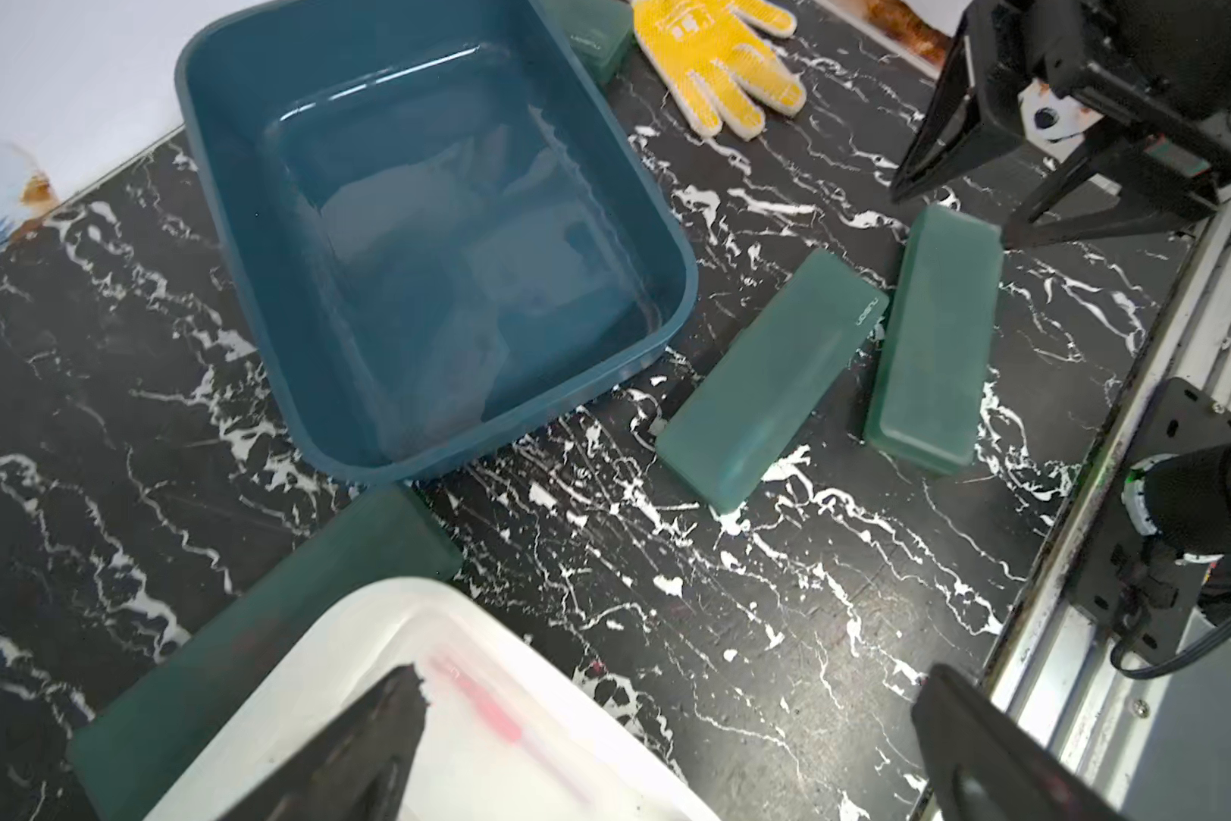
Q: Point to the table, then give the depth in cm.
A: (751, 593), 33.1 centimetres
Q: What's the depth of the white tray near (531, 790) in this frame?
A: 27.5 centimetres
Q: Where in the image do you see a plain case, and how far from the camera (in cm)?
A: (931, 332), 37.2 centimetres
